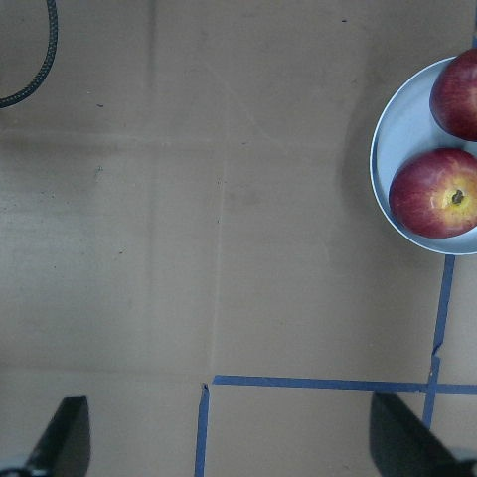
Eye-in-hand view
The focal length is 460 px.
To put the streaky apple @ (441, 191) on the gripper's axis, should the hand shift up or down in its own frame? Go up.
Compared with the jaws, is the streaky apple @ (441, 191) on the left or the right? right
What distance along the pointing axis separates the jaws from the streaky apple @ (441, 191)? Still 229 millimeters.
